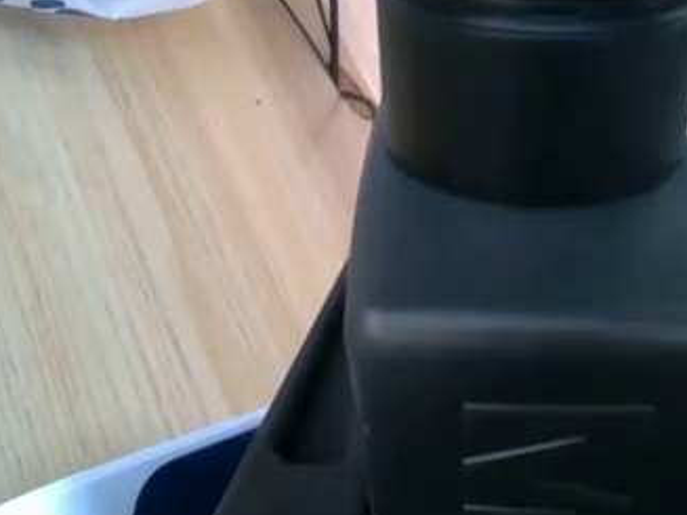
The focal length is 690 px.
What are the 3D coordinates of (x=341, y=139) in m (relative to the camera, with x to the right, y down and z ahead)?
(0.000, -0.060, 0.362)

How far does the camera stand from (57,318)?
15.7 centimetres

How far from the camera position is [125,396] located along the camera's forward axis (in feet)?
0.524

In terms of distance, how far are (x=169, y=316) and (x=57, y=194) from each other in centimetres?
3.9

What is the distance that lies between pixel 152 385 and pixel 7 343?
3.3cm

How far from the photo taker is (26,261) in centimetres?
15.9

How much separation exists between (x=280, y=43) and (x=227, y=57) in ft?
0.231

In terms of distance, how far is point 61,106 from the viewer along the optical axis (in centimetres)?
19.8

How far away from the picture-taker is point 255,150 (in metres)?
0.275

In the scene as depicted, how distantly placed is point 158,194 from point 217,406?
67 millimetres

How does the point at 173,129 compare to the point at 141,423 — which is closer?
the point at 141,423

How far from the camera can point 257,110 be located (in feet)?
0.972

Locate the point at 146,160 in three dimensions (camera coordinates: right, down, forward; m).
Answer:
(-0.057, -0.028, 0.215)

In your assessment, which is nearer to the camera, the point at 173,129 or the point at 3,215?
the point at 3,215

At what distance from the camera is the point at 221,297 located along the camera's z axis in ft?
0.680

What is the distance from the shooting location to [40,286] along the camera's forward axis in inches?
6.24

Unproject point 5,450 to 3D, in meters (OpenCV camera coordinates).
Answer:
(-0.059, 0.035, 0.132)

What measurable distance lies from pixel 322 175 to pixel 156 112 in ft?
0.314

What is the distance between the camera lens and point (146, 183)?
0.685ft

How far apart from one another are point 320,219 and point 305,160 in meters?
0.034
